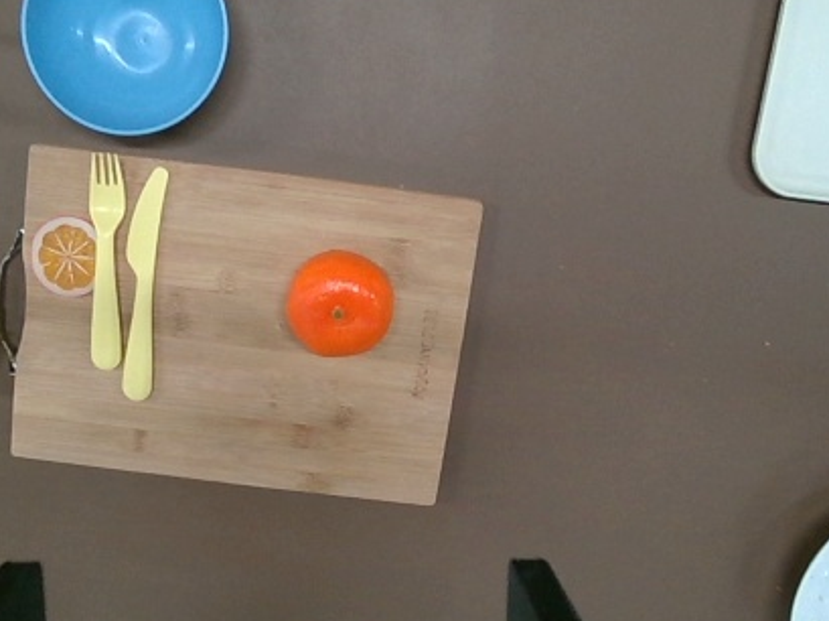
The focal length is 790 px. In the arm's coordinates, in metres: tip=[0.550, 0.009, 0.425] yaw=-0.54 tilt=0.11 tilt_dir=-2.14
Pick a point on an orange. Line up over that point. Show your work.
Orange: pixel (343, 295)
Going straight down, the gripper lands at: (315, 255)
Offset right in the image ≈ 0.019 m
Offset up in the image ≈ -0.022 m
Image right, in the arm's axes = (cos(yaw), sin(yaw)) = (cos(-0.54), sin(-0.54)) = (0.858, -0.514)
Image up, in the arm's axes = (-sin(yaw), cos(yaw)) = (0.514, 0.858)
Move = offset right × image right + offset up × image up = 0.019 × (0.858, -0.514) + (-0.022) × (0.514, 0.858) = (0.005, -0.029) m
New position = tip + move = (0.550, 0.009) + (0.005, -0.029) = (0.555, -0.020) m
Length of the move = √(0.005² + (-0.029)²) = 0.029 m
Lined up before moving (within 0.02 m)? 0.029 ≥ 0.02, so no
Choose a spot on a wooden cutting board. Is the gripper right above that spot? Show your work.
Wooden cutting board: pixel (252, 410)
Going straight down, the gripper lands at: (315, 255)
Offset right in the image ≈ -0.051 m
Offset up in the image ≈ -0.123 m
Image right, in the arm's axes = (cos(yaw), sin(yaw)) = (cos(-0.54), sin(-0.54)) = (0.858, -0.514)
Image up, in the arm's axes = (-sin(yaw), cos(yaw)) = (0.514, 0.858)
Move = offset right × image right + offset up × image up = -0.051 × (0.858, -0.514) + (-0.123) × (0.514, 0.858) = (-0.107, -0.079) m
New position = tip + move = (0.550, 0.009) + (-0.107, -0.079) = (0.443, -0.070) m
Length of the move = √((-0.107)² + (-0.079)²) = 0.133 m
Lined up (within 0.02 m)? 0.133 ≥ 0.02, so no
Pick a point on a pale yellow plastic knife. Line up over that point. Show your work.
Pale yellow plastic knife: pixel (144, 230)
Going straight down, the gripper lands at: (315, 255)
Offset right in the image ≈ -0.124 m
Offset up in the image ≈ 0.016 m
Image right, in the arm's axes = (cos(yaw), sin(yaw)) = (cos(-0.54), sin(-0.54)) = (0.858, -0.514)
Image up, in the arm's axes = (-sin(yaw), cos(yaw)) = (0.514, 0.858)
Move = offset right × image right + offset up × image up = -0.124 × (0.858, -0.514) + 0.016 × (0.514, 0.858) = (-0.098, 0.077) m
New position = tip + move = (0.550, 0.009) + (-0.098, 0.077) = (0.452, 0.086) m
Length of the move = √((-0.098)² + 0.077²) = 0.125 m
Lined up before moving (within 0.02 m)? 0.125 ≥ 0.02, so no
